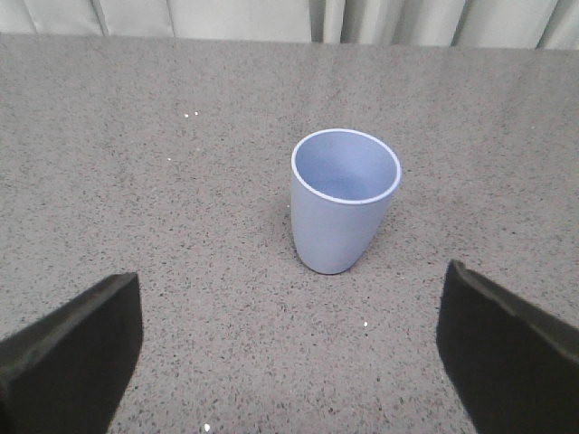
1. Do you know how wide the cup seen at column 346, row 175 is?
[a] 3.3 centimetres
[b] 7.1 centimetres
[b] 7.1 centimetres
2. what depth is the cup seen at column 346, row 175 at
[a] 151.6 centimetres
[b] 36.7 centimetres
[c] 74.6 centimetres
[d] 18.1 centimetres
[b] 36.7 centimetres
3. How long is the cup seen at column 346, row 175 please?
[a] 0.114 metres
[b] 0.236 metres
[a] 0.114 metres
